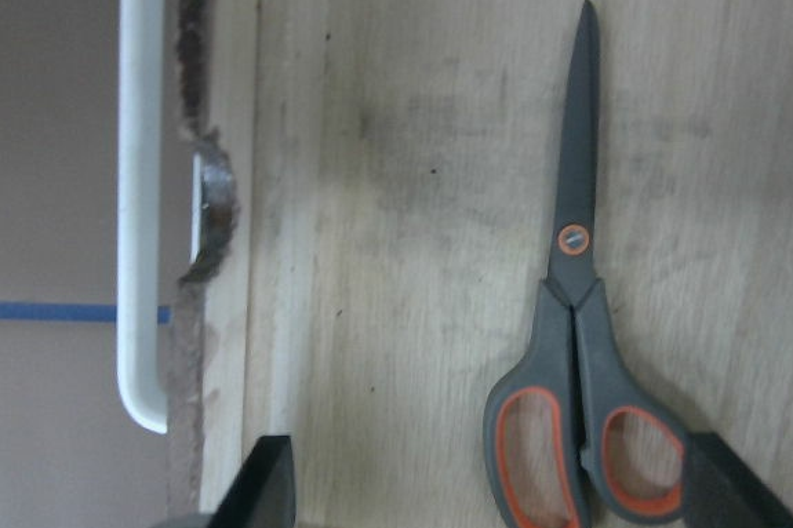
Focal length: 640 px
In image space, the end effector points at the handle seen at (542, 379) after moving up.
